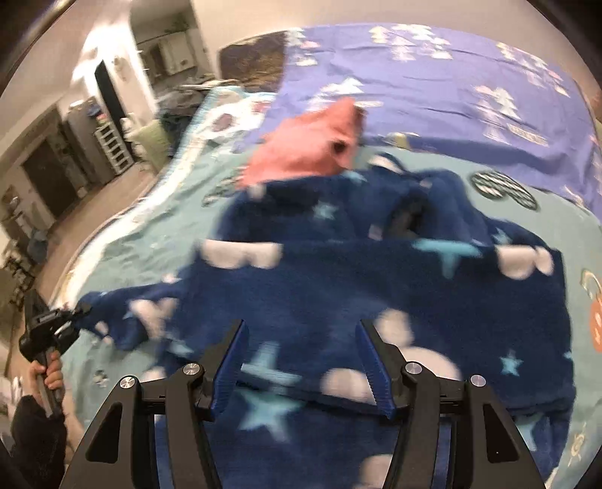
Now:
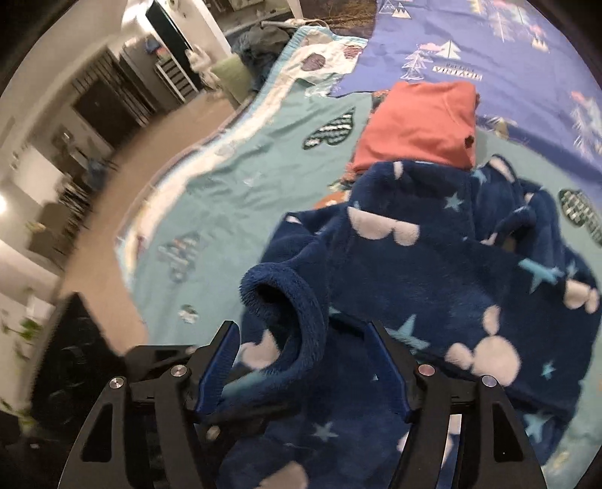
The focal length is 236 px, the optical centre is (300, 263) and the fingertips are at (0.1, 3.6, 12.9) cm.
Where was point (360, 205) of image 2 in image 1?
[217, 236]
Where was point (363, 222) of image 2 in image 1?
[213, 251]
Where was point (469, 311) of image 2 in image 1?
[352, 325]
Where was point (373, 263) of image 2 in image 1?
[226, 293]
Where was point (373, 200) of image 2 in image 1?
[228, 229]
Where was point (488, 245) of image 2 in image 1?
[371, 241]
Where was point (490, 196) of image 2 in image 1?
[369, 192]
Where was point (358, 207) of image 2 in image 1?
[212, 238]
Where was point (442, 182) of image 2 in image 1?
[305, 193]
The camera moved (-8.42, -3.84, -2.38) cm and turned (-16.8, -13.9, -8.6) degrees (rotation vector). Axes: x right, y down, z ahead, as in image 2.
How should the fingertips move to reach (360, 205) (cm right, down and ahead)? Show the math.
Same point in image 1: (217, 236)
Lens distortion: too large to triangulate
Depth ≈ 23.9 cm
Right of the camera ≈ 6.3 cm
Down from the camera ≈ -6.2 cm
From the fingertips = (right, down, depth) − fingertips = (6.3, -6.2, 23.9) − (0.1, 3.6, 12.9) = (6.2, -9.8, 11.0) cm
Would closing now pinch that exact spot? no
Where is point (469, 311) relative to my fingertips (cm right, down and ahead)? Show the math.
Same point in image 1: (352, 325)
Lens distortion: too large to triangulate
Depth ≈ 17.2 cm
Right of the camera ≈ 15.5 cm
Down from the camera ≈ 4.5 cm
From the fingertips = (right, down, depth) − fingertips = (15.5, 4.5, 17.2) − (0.1, 3.6, 12.9) = (15.4, 0.9, 4.3) cm
Would closing now pinch that exact spot? no
